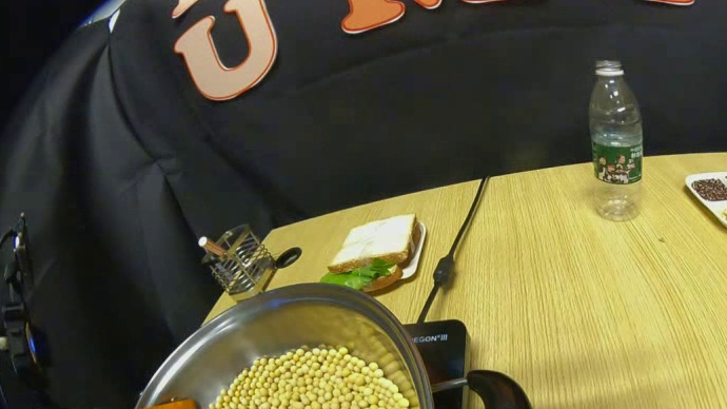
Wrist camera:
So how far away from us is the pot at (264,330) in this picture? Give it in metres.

0.233

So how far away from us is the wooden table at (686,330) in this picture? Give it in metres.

0.155

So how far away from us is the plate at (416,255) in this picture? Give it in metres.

0.381

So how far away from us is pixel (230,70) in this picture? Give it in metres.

0.585

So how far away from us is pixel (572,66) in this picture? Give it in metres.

0.433

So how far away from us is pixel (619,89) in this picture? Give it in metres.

0.259

